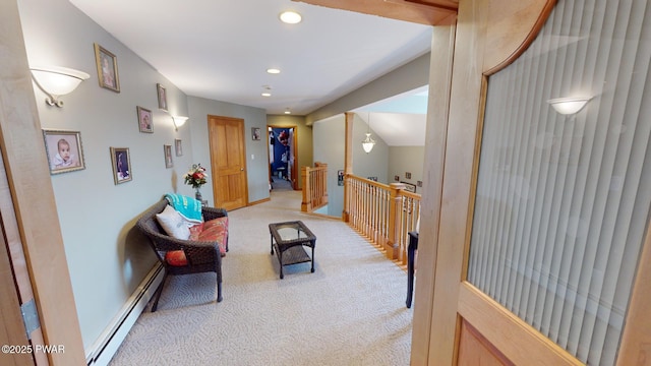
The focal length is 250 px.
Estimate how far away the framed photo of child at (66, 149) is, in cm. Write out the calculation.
Edge pixels: (60, 130), (67, 172)
Actual span ≈ 25.2 cm
Span in the image = √((67 - 60)² + (172 - 130)²) = 43 px
Distance = focal length × actual span / span in the image = 250 × 25.2 / 43 = 146.5 cm
